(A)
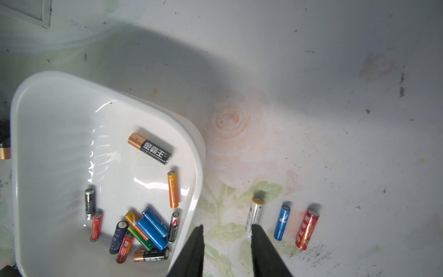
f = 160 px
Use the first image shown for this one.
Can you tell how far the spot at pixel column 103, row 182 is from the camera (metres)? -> Approximately 0.211 metres
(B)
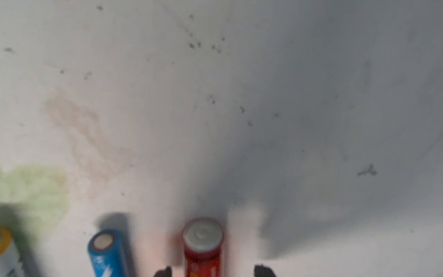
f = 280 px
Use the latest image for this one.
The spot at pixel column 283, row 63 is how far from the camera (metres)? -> Approximately 0.074 metres
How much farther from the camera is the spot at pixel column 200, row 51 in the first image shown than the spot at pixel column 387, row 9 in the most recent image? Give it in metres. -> 0.095 metres
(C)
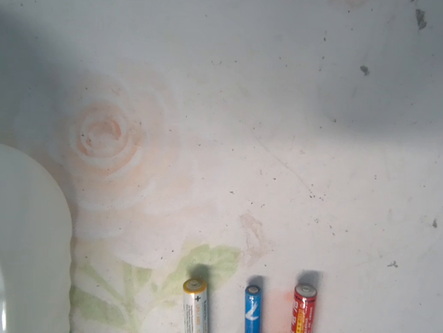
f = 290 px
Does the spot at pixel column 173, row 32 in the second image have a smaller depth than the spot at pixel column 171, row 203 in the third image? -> Yep
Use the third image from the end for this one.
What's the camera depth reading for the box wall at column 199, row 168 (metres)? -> Approximately 0.124 metres
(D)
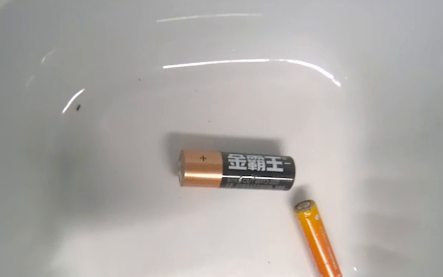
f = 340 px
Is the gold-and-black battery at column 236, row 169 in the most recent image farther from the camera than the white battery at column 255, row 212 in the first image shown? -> Nope
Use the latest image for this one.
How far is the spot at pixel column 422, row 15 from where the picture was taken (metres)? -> Approximately 0.109 metres
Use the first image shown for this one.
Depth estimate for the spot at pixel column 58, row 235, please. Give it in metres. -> Approximately 0.199 metres
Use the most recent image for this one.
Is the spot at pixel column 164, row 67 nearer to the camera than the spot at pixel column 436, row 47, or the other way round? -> The spot at pixel column 436, row 47
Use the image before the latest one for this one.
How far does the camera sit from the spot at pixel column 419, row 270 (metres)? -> Approximately 0.164 metres
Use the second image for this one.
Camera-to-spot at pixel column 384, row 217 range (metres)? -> Approximately 0.102 metres
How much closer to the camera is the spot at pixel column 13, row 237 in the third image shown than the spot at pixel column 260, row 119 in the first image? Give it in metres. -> 0.050 metres
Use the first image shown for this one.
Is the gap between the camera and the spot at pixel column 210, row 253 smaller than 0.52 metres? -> Yep
